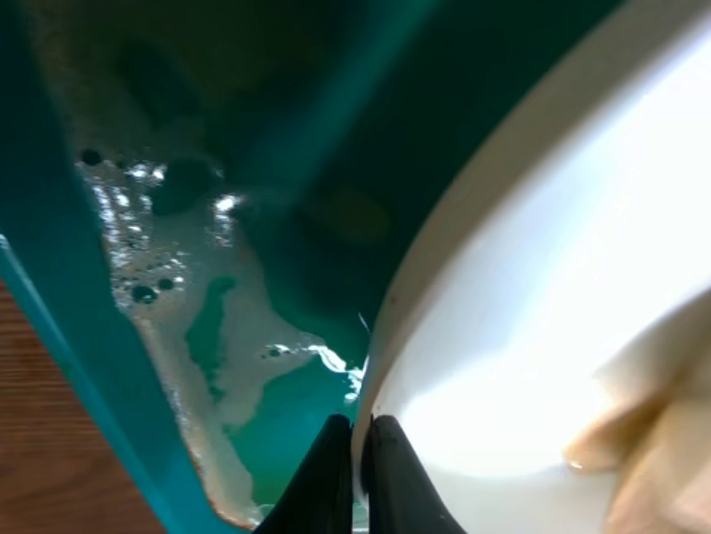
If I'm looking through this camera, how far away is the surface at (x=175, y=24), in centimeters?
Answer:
6.4 cm
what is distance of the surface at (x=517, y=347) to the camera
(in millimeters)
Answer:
104 mm
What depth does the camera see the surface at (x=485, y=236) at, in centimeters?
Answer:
8.8 cm
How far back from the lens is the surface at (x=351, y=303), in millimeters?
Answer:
103 mm
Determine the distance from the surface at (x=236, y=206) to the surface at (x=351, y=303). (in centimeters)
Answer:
3.3 cm
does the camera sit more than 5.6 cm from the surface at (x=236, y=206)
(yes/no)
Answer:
yes
